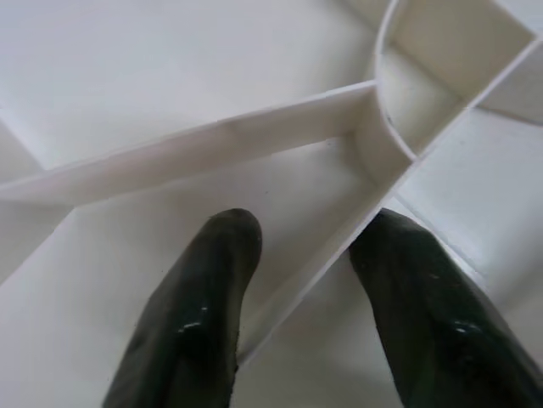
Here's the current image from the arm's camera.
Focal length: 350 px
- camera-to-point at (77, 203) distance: 120 millimeters
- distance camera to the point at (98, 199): 120 millimeters
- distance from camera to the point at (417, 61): 122 millimeters
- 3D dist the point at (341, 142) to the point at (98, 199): 86 millimeters
